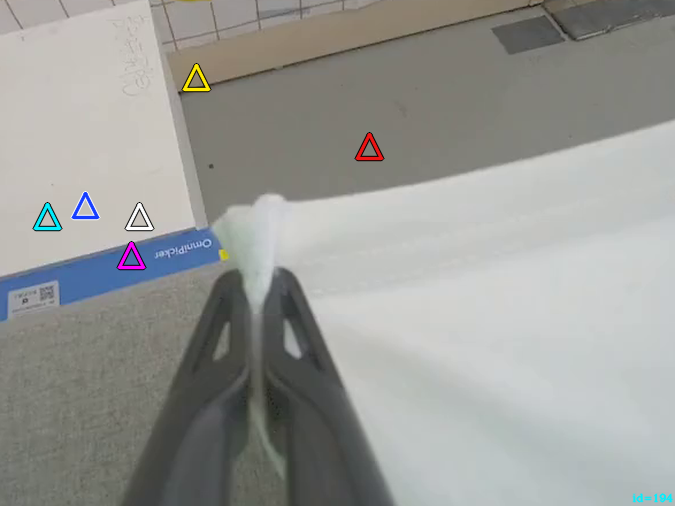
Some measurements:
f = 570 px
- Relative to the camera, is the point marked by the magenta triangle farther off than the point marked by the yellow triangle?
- no
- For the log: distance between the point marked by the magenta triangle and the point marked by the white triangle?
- roughly 3.4 centimetres
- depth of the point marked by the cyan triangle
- roughly 42.3 centimetres
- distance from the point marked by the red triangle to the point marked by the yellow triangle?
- roughly 21.9 centimetres
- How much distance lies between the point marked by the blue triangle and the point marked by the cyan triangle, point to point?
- roughly 3.2 centimetres
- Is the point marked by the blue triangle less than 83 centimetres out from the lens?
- yes
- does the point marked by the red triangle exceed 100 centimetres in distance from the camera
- no
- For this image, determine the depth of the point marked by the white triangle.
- roughly 42.5 centimetres
